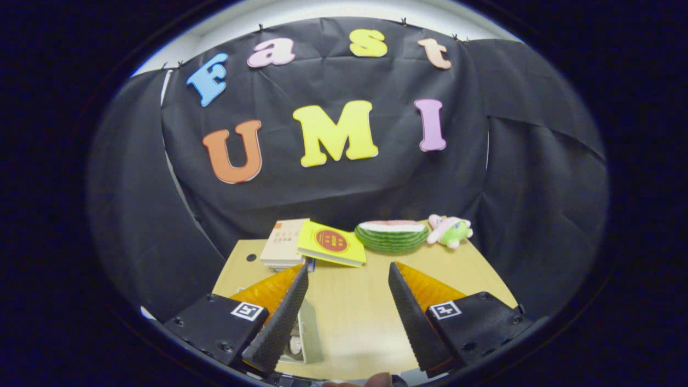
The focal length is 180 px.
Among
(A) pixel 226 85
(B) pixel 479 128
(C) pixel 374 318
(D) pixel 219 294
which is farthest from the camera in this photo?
(B) pixel 479 128

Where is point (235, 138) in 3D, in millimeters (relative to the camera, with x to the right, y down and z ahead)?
(-516, -306, 706)

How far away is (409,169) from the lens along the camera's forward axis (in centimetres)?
84.5

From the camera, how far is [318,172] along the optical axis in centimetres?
82.0

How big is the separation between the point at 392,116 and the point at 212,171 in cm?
95.3

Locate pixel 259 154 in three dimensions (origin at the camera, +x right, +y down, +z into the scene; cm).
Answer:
(-39.2, -21.0, 75.5)

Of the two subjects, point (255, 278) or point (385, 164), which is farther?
point (385, 164)

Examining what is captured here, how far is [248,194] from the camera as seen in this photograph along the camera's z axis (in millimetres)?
821

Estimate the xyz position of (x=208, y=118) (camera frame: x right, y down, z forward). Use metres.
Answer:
(-0.684, -0.441, 0.629)

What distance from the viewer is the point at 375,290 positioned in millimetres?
527

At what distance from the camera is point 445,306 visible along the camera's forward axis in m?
0.07

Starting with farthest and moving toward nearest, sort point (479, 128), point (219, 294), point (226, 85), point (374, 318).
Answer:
point (479, 128)
point (226, 85)
point (219, 294)
point (374, 318)

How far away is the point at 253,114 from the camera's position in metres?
0.68

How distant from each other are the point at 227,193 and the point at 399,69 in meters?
1.14

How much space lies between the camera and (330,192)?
861mm

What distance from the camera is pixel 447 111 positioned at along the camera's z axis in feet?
2.42

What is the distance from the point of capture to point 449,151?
830 mm

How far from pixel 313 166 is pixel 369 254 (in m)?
0.51

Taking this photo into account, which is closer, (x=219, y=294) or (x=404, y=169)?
(x=219, y=294)

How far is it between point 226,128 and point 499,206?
1.60 metres

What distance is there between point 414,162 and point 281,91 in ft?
2.45

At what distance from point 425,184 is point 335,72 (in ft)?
2.59

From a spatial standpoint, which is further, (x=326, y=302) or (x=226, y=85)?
(x=226, y=85)
